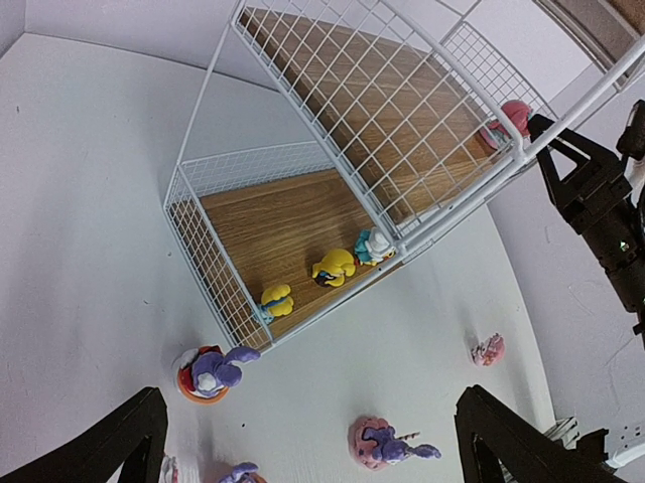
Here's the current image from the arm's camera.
| depth to point (319, 385) (mm) | 360 |
| farther of point (373, 443) and point (259, 207) | point (259, 207) |
| depth at point (265, 266) (mm) | 390 |
| distant one of point (187, 110), point (73, 240) | point (187, 110) |
| lens-to-point (159, 296) distance (mm) | 321 |
| 3D distance between point (259, 207) and point (265, 266) (mm) | 82 |
| straight-line distance point (159, 296) to point (319, 385) (mm) | 199 |
